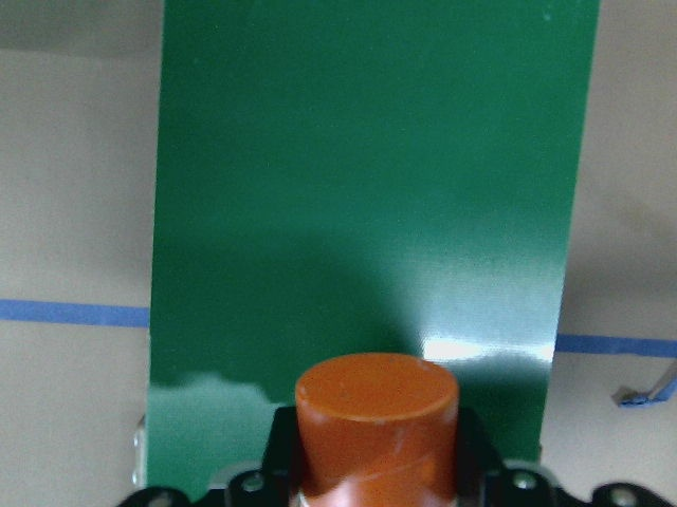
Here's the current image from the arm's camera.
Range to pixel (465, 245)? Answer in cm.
I'd say 17.9 centimeters.
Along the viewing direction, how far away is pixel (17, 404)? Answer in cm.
23.7 centimeters from the camera.
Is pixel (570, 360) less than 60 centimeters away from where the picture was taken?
yep
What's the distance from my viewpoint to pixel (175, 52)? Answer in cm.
Maybe 15.9 centimeters.
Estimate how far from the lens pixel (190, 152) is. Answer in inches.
Roughly 6.4 inches.
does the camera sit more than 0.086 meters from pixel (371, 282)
yep
